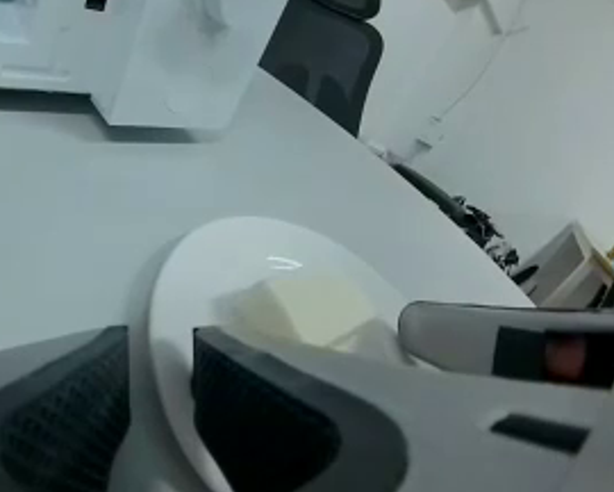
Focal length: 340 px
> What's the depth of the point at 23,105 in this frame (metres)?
Approximately 0.150 metres
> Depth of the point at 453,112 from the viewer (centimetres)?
Approximately 266.0 centimetres
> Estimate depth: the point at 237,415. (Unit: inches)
Approximately 3.8 inches
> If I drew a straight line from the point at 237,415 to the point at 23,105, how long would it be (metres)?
Approximately 0.210 metres
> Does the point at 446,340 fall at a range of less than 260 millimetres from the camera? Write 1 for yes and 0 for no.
1
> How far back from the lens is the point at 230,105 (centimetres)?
Approximately 22.1 centimetres
